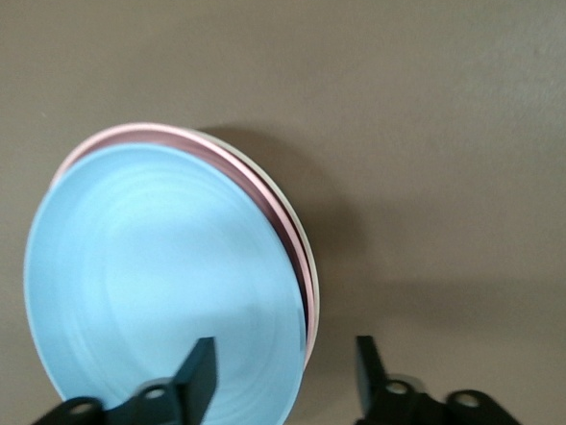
The light blue plate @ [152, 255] is the target. How far do I shift sideways and vertically to align?
Answer: 8.6 cm to the left / 2.9 cm up
Robot, how far forward along the gripper's pointing direction is the light blue plate from your fingertips?
Answer: 7.1 cm
